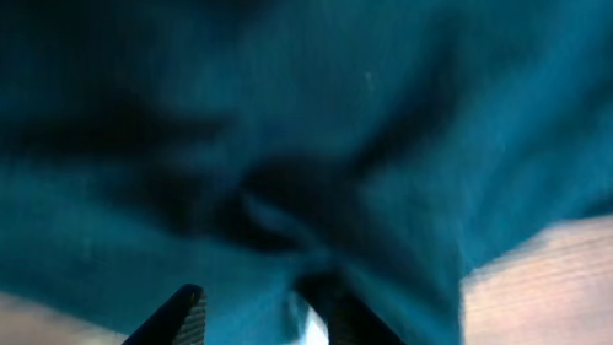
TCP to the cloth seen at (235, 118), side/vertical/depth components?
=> 0.3 inches left; 1.6 inches up; 0.8 inches forward
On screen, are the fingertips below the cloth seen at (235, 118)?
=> yes
